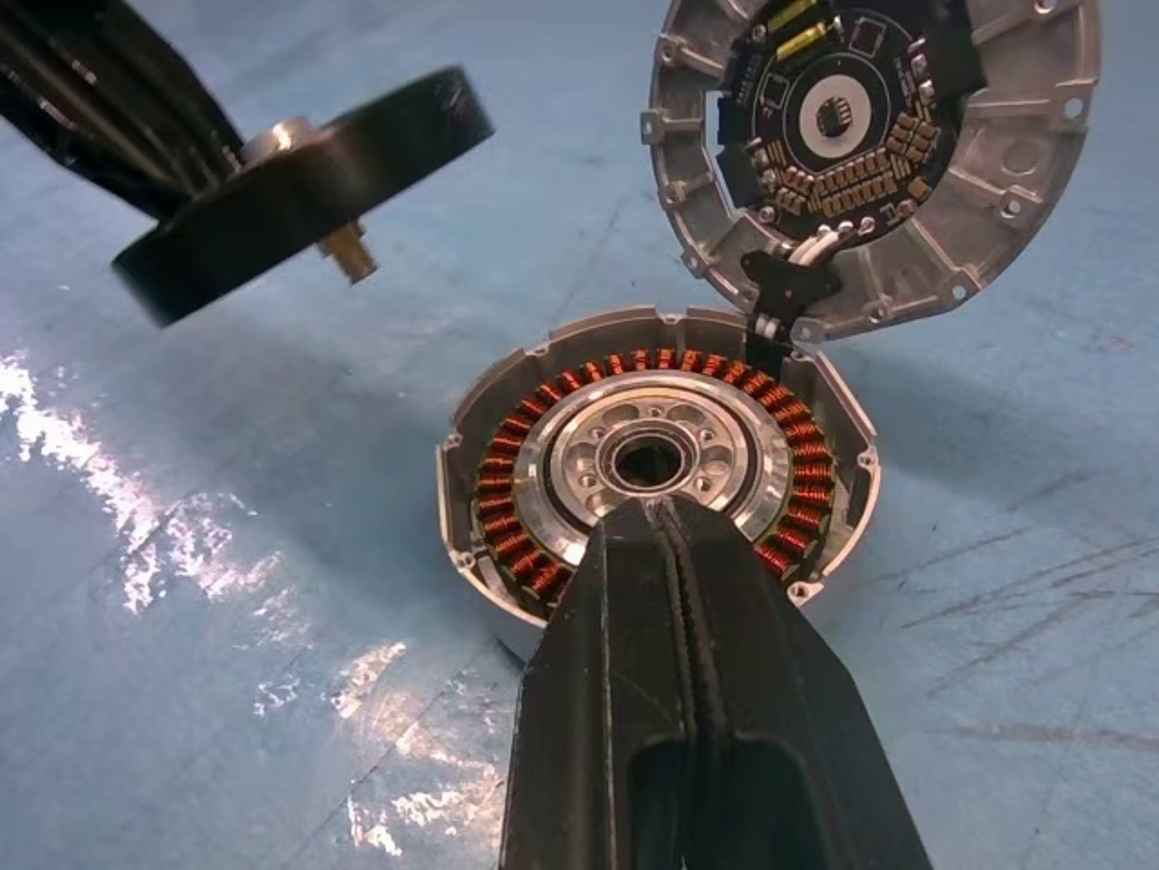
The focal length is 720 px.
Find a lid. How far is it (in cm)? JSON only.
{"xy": [899, 136], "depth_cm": 14.4}
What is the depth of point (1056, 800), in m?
0.13
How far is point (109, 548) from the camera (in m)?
0.20
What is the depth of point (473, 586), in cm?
13.9
